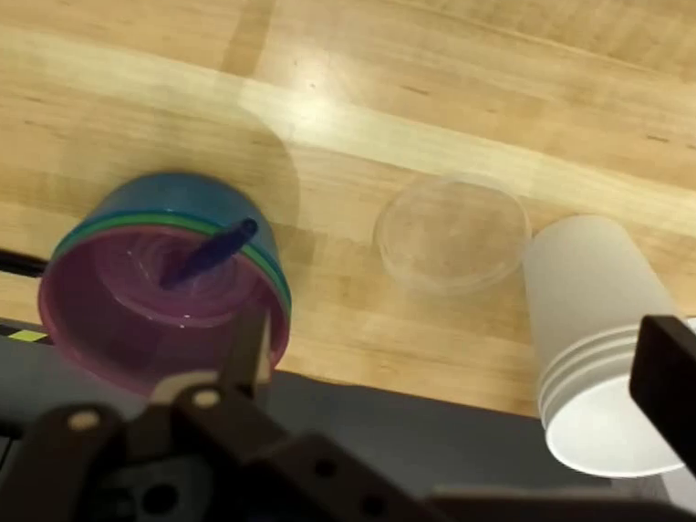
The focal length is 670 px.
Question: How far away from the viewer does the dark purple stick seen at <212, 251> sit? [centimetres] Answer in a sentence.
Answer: The depth of the dark purple stick seen at <212, 251> is 25.3 centimetres.

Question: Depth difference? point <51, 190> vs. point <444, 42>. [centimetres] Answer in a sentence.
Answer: Subtracting the depth of point <444, 42> from that of point <51, 190> gives 5.4 centimetres.

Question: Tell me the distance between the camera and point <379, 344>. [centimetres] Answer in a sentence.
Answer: From the viewpoint of this photo, point <379, 344> is 42.7 centimetres away.

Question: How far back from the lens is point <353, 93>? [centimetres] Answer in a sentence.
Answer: The camera sees point <353, 93> at a depth of 30.7 centimetres.

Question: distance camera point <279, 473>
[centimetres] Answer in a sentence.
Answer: The picture puts point <279, 473> at a depth of 8.7 centimetres.

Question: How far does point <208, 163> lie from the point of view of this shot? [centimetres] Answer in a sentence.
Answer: The scene depth at point <208, 163> is 33.2 centimetres.

